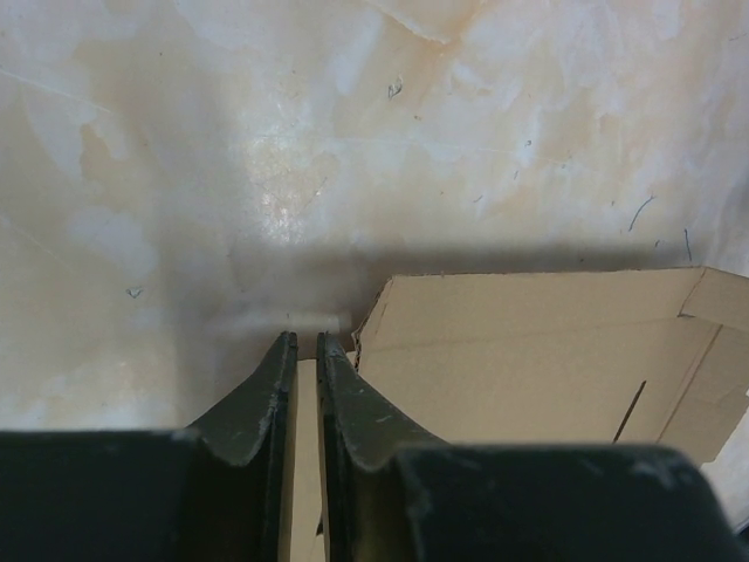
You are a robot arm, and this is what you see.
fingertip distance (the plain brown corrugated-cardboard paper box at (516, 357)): 114 mm
